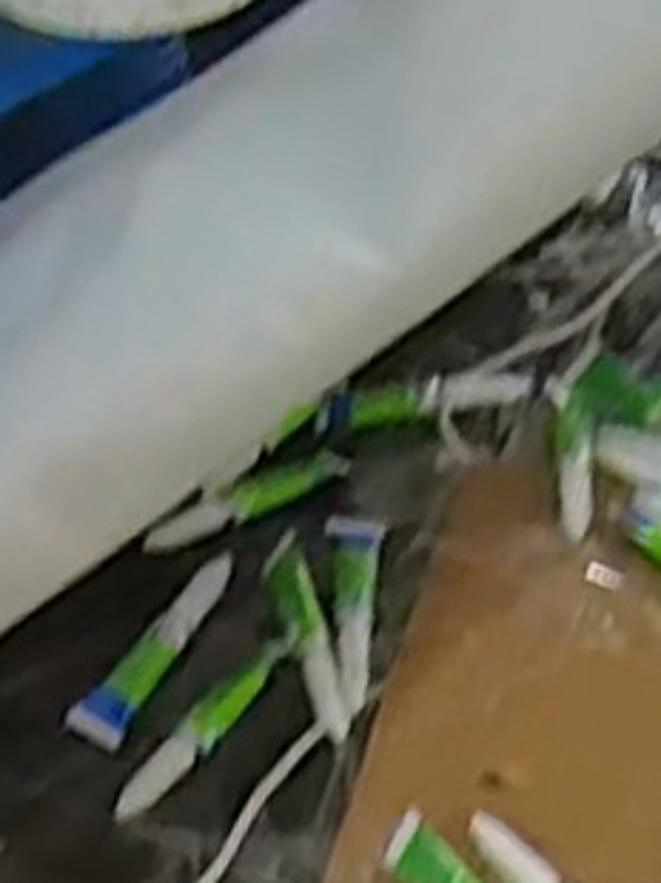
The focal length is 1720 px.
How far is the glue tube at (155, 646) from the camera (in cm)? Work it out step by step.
Endpoints: (223, 552), (92, 743)
Physical size ≈ 8.1 cm
Size in pixels = √((223 - 92)² + (743 - 552)²) = 232 px
Depth = focal length × physical size / size in pixels = 1720 × 8.1 / 232 = 60.1 cm
